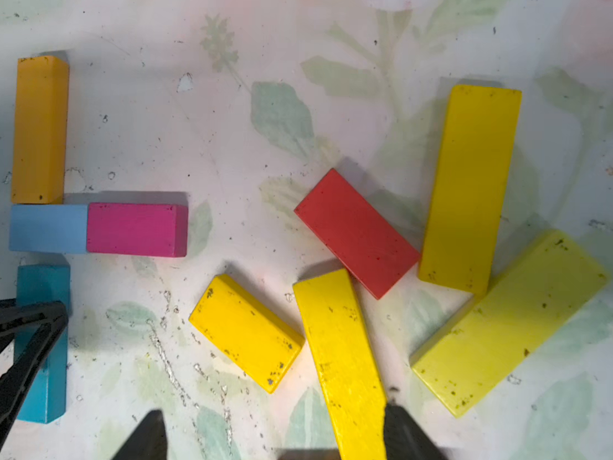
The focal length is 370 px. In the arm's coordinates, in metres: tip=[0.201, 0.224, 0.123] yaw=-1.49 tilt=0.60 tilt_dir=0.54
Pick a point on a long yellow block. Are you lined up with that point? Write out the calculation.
Long yellow block: pixel (342, 366)
Where the gripper would land if lowered vertically: (320, 327)
Gap right in the picture ≈ 0.011 m
Gap up in the picture ≈ -0.018 m
Picture right, in the arm's axes = (cos(yaw), sin(yaw)) = (cos(-1.49), sin(-1.49)) = (0.081, -0.997)
Picture up, in the arm's axes = (-sin(yaw), cos(yaw)) = (0.997, 0.081)
Move = gap right × picture right + gap up × picture up = 0.011 × (0.081, -0.997) + (-0.018) × (0.997, 0.081) = (-0.017, -0.012) m
Goal = tip + move = (0.201, 0.224) + (-0.017, -0.012) = (0.184, 0.212) m
Length of the move = √((-0.017)² + (-0.012)²) = 0.021 m
Lined up (within 0.02 m)? 0.021 ≥ 0.02, so no
